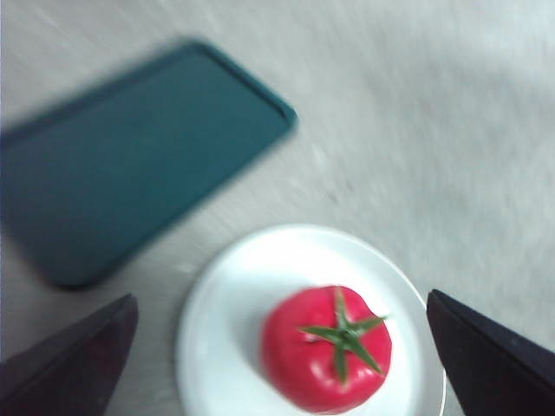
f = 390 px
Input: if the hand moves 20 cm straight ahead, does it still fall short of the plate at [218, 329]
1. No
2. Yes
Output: 1
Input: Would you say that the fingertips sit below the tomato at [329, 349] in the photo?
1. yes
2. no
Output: 2
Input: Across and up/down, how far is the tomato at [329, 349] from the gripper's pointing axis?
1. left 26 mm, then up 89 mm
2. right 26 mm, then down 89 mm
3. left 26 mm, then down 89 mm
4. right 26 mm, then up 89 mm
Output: 2
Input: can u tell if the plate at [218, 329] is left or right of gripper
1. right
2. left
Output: 2
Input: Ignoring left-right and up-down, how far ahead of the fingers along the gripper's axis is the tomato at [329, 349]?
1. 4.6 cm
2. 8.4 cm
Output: 2
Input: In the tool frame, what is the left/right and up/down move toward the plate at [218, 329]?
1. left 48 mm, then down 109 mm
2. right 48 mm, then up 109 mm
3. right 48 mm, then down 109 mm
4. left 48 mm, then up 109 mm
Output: 1
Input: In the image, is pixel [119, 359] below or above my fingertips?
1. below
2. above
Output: 1
